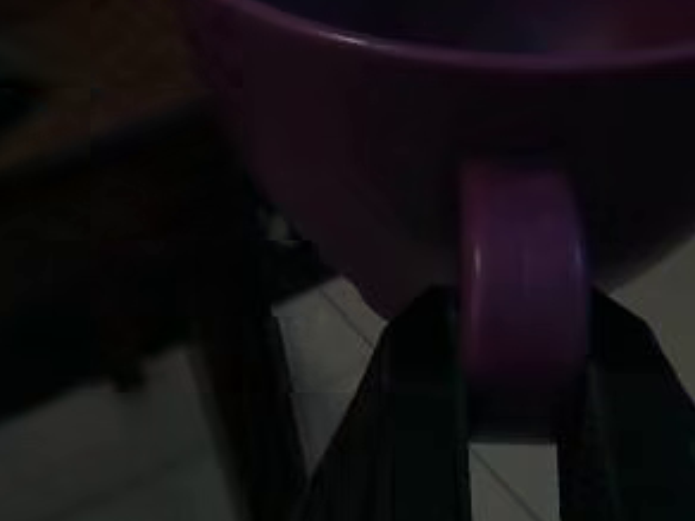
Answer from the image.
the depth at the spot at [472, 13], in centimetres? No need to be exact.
Around 17 centimetres.
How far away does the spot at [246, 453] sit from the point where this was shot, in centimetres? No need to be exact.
Around 52 centimetres.
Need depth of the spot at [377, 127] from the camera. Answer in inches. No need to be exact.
Around 4 inches.
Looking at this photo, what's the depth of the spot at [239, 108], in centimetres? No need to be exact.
Around 11 centimetres.
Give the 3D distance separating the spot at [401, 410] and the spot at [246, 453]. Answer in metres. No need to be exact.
Around 0.45 metres.
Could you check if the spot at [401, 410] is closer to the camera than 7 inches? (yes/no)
Yes.
